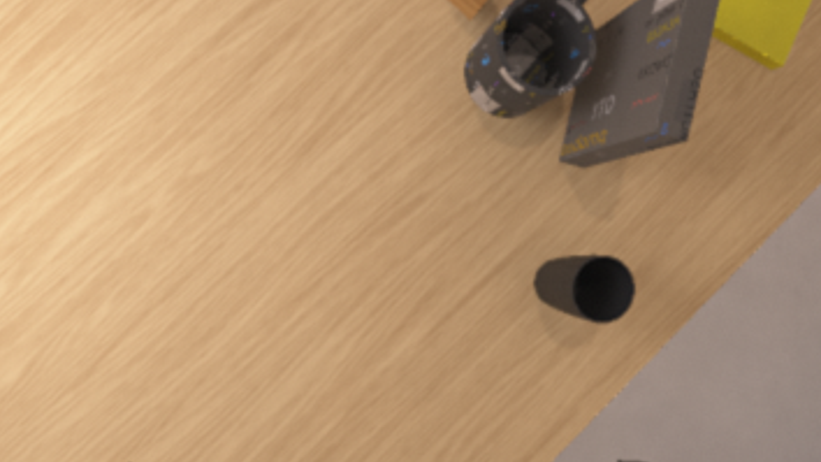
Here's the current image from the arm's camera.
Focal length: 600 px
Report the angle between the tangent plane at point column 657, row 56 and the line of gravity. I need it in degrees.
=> about 0 degrees
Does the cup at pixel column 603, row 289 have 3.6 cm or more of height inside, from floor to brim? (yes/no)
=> yes
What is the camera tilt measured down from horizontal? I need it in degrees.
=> about 79 degrees
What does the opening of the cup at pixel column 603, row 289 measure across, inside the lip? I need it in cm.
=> about 4.9 cm
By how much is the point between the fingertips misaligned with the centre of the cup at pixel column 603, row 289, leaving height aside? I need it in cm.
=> about 21.7 cm
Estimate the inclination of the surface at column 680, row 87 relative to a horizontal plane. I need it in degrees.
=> about 1 degree
